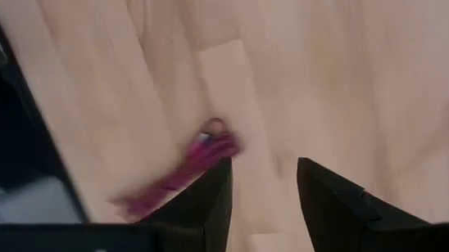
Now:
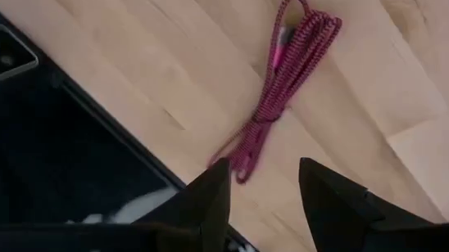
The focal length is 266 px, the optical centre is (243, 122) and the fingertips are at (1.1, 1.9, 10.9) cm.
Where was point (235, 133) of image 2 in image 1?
[143, 188]
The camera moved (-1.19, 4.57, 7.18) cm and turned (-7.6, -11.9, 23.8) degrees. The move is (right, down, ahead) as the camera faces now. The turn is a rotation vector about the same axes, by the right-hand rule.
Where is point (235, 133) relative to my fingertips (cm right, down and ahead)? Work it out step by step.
Same point in image 1: (143, 188)
Lens distortion: small
With the camera's turn undone = (143, 188) rotated by (7.6, 11.9, -23.8) degrees = (228, 171)
Disparity in y = 171 - 133 = 38 px
Pixels from centre = 171 - 122 = 49 px
Depth = (focal length * move down - pixels from centre * move ahead) / disparity = (266 * 4.57 - 49 * 7.18) / 38 = (1215.62 - 351.82) / 38 = 863.8 / 38 = 22.7 cm
Right of the camera = (x - centre x) * depth / focal length = (235 - 243) * 22.7 / 266 = -0.7 cm
Down from the camera = (y - centre y) * depth / focal length = (133 - 122) * 22.7 / 266 = 0.9 cm
From the fingertips = (right, down, depth) - fingertips = (-0.7, 0.9, 22.7) - (1.1, 1.9, 10.9) = (-1.8, -1.0, 11.8) cm
Between the fingers? no
